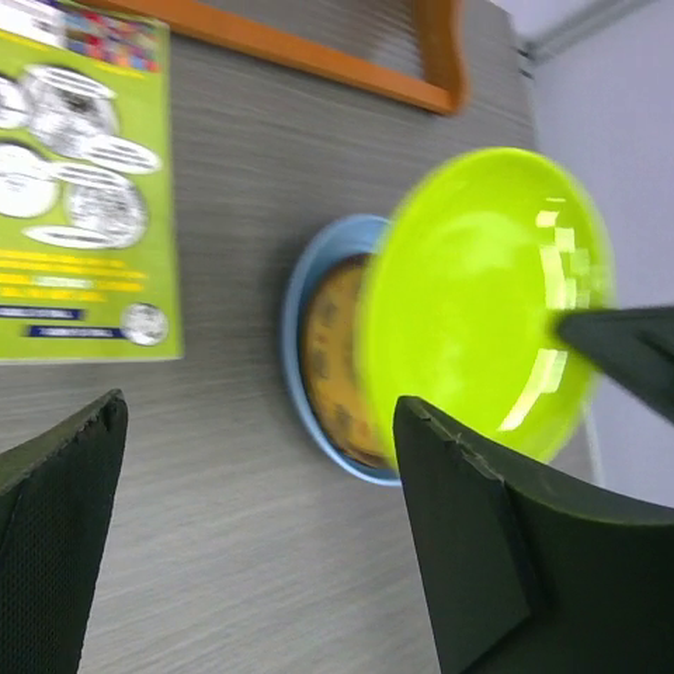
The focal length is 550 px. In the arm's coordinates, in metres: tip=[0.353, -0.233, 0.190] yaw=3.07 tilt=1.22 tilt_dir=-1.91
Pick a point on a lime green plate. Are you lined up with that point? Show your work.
Lime green plate: at (496, 246)
Going straight down, the gripper lands at: (68, 444)
Gap right in the image ≈ 0.137 m
Gap up in the image ≈ 0.088 m
Image right, in the arm's axes = (cos(yaw), sin(yaw)) = (cos(3.07), sin(3.07)) = (-0.997, 0.072)
Image up, in the arm's axes = (-sin(yaw), cos(yaw)) = (-0.072, -0.997)
Move = gap right × image right + gap up × image up = 0.137 × (-0.997, 0.072) + 0.088 × (-0.072, -0.997) = (-0.143, -0.078) m
Goal = tip + move = (0.353, -0.233) + (-0.143, -0.078) = (0.210, -0.311) m
Distance to move = √((-0.143)² + (-0.078)²) = 0.163 m
Lined up (within 0.02 m)? 0.163 ≥ 0.02, so no
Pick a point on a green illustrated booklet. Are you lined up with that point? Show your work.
Green illustrated booklet: at (34, 246)
Going straight down, the gripper lands at: (68, 444)
Gap right in the image ≈ -0.034 m
Gap up in the image ≈ 0.090 m
Image right, in the arm's axes = (cos(yaw), sin(yaw)) = (cos(3.07), sin(3.07)) = (-0.997, 0.072)
Image up, in the arm's axes = (-sin(yaw), cos(yaw)) = (-0.072, -0.997)
Move = gap right × image right + gap up × image up = -0.034 × (-0.997, 0.072) + 0.090 × (-0.072, -0.997) = (0.027, -0.092) m
Goal = tip + move = (0.353, -0.233) + (0.027, -0.092) = (0.380, -0.325) m
Distance to move = √(0.027² + (-0.092)²) = 0.096 m
Lined up (within 0.02 m)? 0.096 ≥ 0.02, so no
